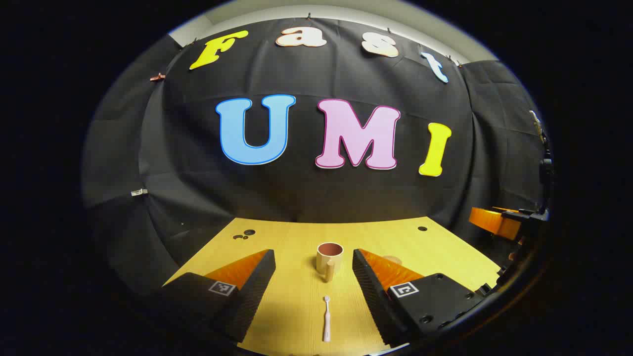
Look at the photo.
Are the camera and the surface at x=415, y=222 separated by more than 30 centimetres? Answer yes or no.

Yes.

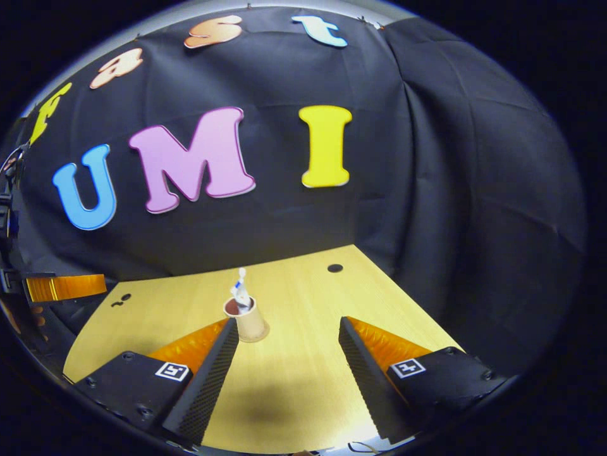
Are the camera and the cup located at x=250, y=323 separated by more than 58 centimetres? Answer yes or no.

No.

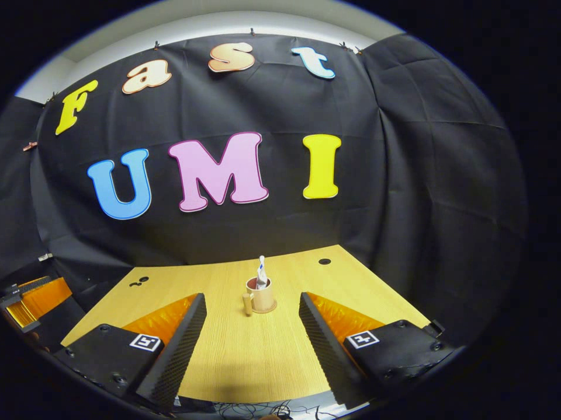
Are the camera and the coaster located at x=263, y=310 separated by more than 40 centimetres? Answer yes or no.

Yes.

